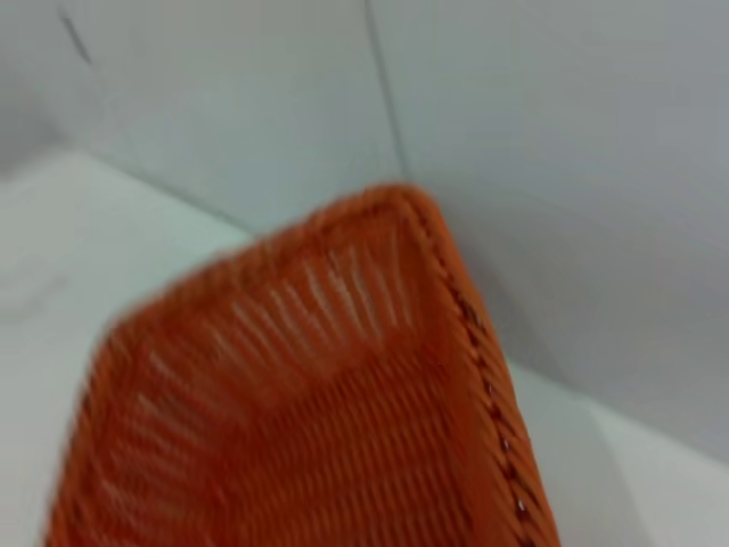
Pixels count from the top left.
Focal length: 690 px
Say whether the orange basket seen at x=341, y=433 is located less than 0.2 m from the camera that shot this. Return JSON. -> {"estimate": false}
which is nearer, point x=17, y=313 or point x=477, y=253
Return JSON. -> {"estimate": "point x=477, y=253"}
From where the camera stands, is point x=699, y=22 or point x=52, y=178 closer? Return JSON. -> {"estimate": "point x=699, y=22"}
